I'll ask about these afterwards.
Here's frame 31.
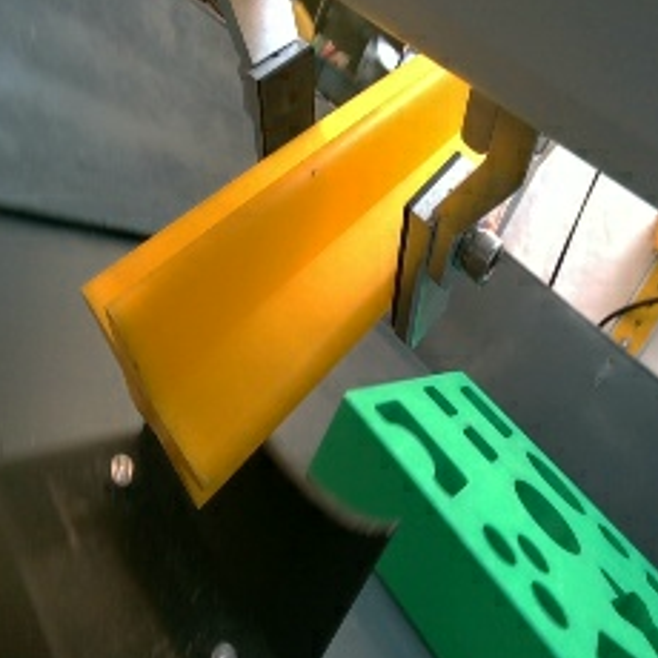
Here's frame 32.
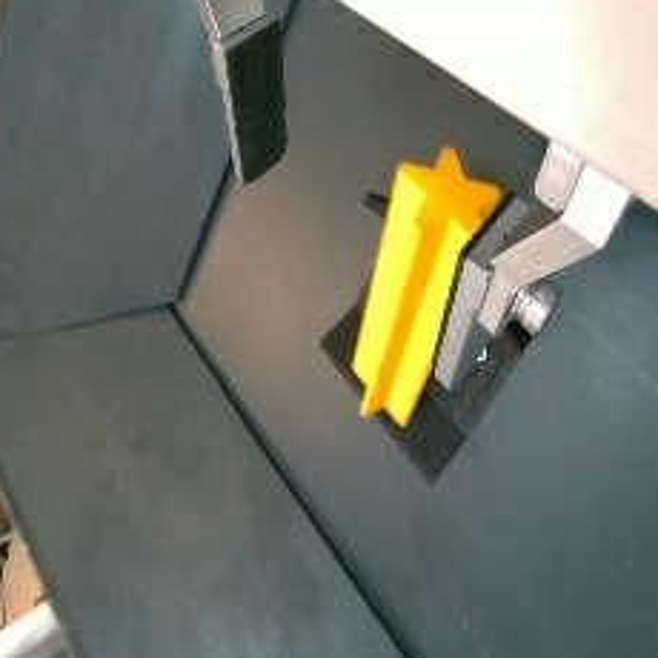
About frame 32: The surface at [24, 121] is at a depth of 0.405 meters.
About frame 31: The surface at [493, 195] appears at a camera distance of 0.098 meters.
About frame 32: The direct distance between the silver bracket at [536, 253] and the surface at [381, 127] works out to 0.279 meters.
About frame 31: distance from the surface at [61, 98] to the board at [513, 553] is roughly 0.387 meters
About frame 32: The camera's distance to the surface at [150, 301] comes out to 0.489 meters.
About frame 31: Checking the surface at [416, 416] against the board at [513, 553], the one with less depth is the board at [513, 553].
